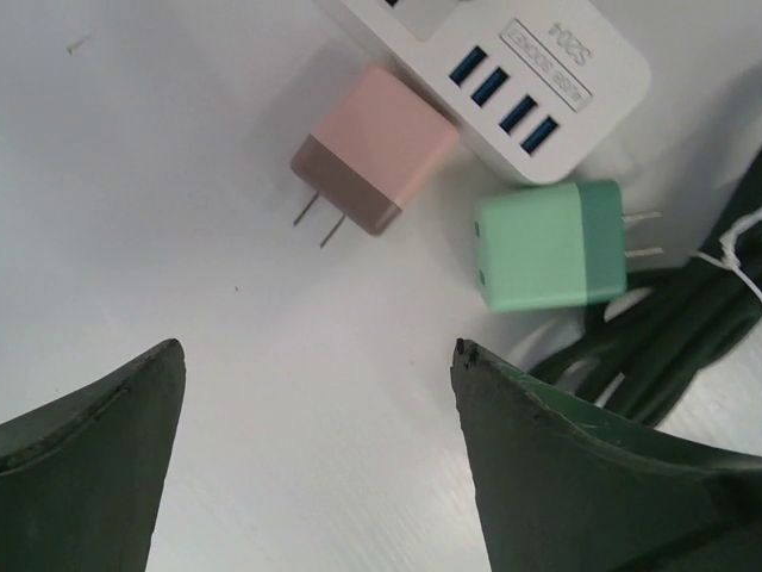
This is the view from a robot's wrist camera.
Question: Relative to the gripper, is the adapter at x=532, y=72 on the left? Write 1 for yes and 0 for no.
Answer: 0

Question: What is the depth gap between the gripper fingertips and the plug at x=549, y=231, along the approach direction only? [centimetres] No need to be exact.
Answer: Around 4 centimetres forward.

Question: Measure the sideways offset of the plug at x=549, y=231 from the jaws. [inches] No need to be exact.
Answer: Around 3 inches right.

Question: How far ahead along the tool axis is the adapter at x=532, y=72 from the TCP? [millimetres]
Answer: 69 millimetres along the approach axis.

